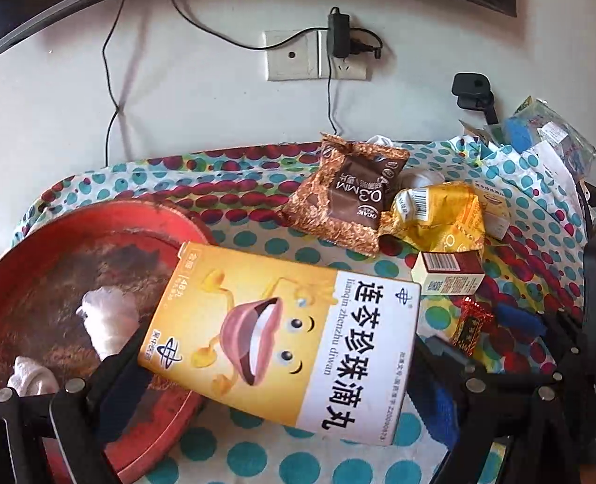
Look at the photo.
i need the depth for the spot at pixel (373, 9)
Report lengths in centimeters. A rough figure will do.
about 35 cm
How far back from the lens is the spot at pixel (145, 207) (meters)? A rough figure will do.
about 0.29 m
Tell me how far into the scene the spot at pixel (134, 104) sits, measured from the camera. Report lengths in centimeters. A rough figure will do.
about 38 cm
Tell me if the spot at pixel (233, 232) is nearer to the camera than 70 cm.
yep
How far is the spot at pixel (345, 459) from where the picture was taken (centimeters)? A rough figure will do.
about 14 cm
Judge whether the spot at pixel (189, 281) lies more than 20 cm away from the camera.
nope
